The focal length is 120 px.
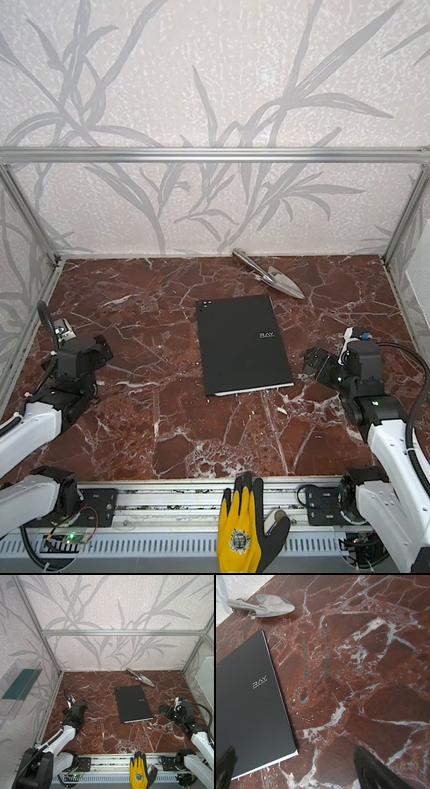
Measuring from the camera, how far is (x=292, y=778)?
19.5 cm

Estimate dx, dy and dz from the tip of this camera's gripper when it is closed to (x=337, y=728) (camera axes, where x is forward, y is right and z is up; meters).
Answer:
(0.110, 0.045, -0.017)

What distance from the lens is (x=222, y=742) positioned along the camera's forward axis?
0.247 m

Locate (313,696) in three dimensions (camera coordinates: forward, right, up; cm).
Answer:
(22.5, -2.0, -2.6)

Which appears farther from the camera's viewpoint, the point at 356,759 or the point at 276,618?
the point at 276,618

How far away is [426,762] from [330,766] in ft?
0.365

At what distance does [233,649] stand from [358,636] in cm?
36.7

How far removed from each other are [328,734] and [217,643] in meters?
0.494

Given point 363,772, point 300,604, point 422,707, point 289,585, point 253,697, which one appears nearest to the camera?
point 363,772

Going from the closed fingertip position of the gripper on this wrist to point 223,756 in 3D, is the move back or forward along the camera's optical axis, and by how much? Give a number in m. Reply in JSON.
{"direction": "back", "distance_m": 0.025}

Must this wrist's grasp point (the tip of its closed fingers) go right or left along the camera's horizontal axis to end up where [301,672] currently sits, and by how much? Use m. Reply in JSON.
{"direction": "left", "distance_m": 0.022}

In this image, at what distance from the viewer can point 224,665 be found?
312 millimetres

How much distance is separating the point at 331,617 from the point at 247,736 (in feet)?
0.985

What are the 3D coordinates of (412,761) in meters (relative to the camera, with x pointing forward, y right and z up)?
(0.172, 0.101, -0.088)

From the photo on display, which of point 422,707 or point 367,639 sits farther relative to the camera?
point 367,639

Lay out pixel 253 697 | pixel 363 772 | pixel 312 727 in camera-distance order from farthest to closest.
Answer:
pixel 253 697 > pixel 312 727 > pixel 363 772

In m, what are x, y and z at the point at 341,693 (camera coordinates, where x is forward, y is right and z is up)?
(0.214, 0.027, -0.018)

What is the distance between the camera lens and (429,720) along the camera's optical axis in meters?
0.181

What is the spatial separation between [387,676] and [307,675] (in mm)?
127

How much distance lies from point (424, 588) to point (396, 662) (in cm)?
11.7

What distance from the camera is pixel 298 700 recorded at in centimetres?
23.0

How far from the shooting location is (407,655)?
8.13 inches

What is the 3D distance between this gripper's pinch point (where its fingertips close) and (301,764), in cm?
13.3

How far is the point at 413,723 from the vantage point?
183mm

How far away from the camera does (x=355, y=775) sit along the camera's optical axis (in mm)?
179

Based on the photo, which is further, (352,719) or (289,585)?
(289,585)

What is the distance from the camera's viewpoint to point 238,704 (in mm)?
268
